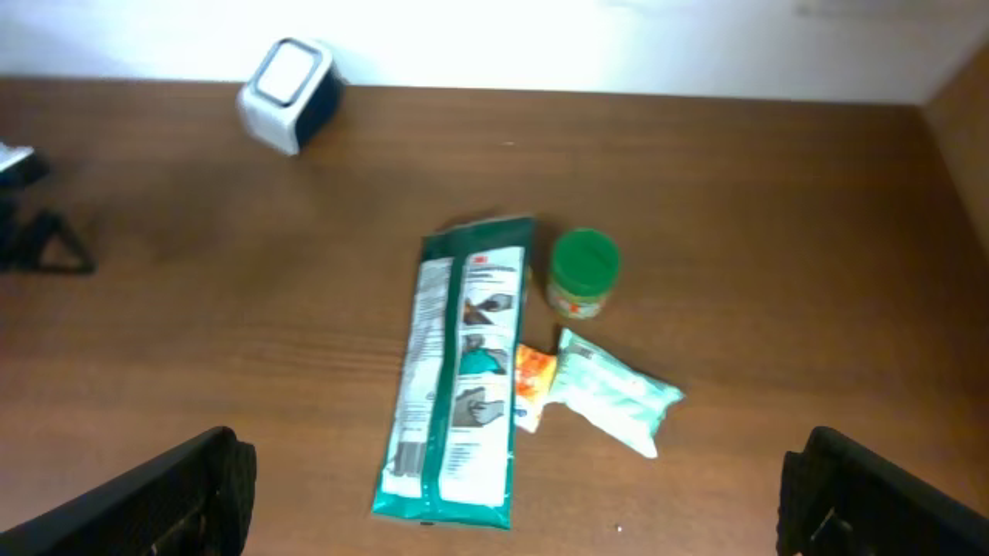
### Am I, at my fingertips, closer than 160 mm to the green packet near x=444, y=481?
No

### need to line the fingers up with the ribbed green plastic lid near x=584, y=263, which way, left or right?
Right, as far as I can tell.

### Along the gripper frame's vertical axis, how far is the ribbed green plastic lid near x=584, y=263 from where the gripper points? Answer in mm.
It's 119 mm down in the gripper's frame.

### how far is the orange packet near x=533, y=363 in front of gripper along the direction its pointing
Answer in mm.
344 mm forward.

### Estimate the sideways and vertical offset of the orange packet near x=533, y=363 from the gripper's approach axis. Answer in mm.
Go 41 mm right and 213 mm down.

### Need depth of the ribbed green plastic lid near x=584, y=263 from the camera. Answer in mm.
485 mm.

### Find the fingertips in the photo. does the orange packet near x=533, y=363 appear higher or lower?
The orange packet near x=533, y=363 is higher in the photo.

